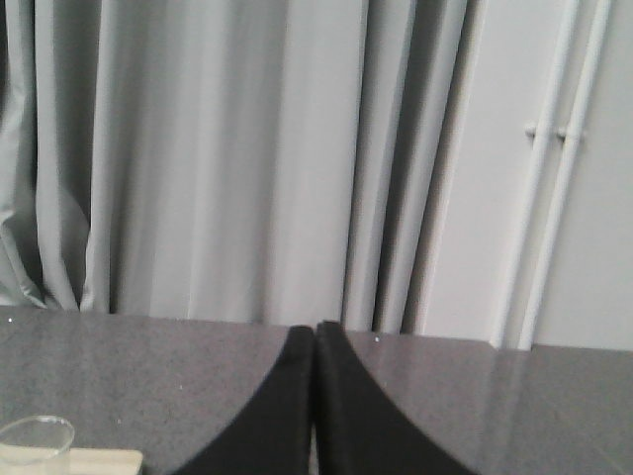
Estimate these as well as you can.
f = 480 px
Q1. camera to the spot at pixel <273, 199> distance pls
I need it in millimeters.
A1. 724

Q2. Tell me the distance between the camera and the spot at pixel <109, 242>. I need it in millimeters.
A2. 698

Q3. Taking 400 mm as the threshold, is the spot at pixel <232, 184> beyond it from the camera?
A3. Yes

